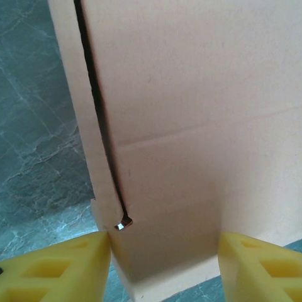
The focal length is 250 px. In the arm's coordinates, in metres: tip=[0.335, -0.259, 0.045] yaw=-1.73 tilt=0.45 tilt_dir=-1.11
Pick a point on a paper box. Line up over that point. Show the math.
Paper box: at (214, 126)
Spot straight below the gripper: (164, 243)
Gap right in the picture ≈ 0.016 m
Gap up in the picture ≈ 0.044 m
Picture right, in the arm's axes = (cos(yaw), sin(yaw)) = (cos(-1.73), sin(-1.73)) = (-0.159, -0.987)
Picture up, in the arm's axes = (-sin(yaw), cos(yaw)) = (0.987, -0.159)
Move = gap right × picture right + gap up × picture up = 0.016 × (-0.159, -0.987) + 0.044 × (0.987, -0.159) = (0.041, -0.023) m
New position = tip + move = (0.335, -0.259) + (0.041, -0.023) = (0.376, -0.282) m
Length of the move = √(0.041² + (-0.023)²) = 0.047 m
Lined up already (within 0.02 m)? 0.047 ≥ 0.02, so no
